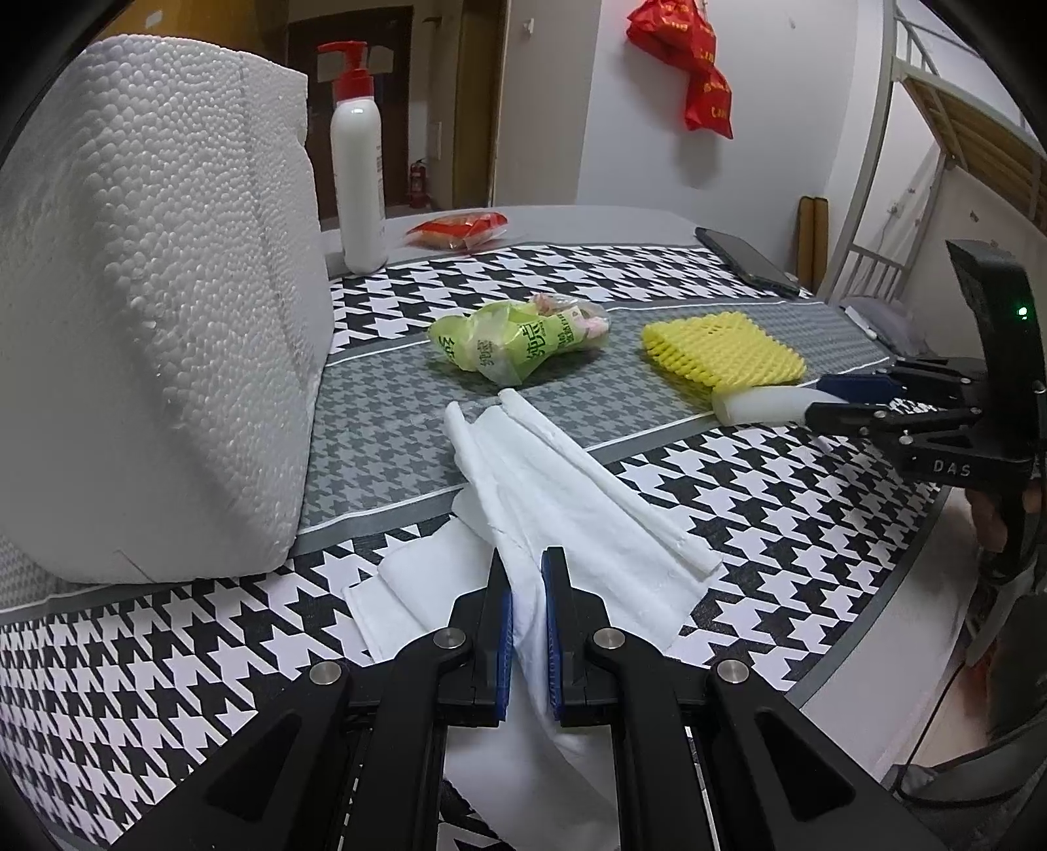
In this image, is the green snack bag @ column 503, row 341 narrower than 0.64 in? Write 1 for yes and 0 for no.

0

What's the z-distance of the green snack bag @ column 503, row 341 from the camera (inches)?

6.7

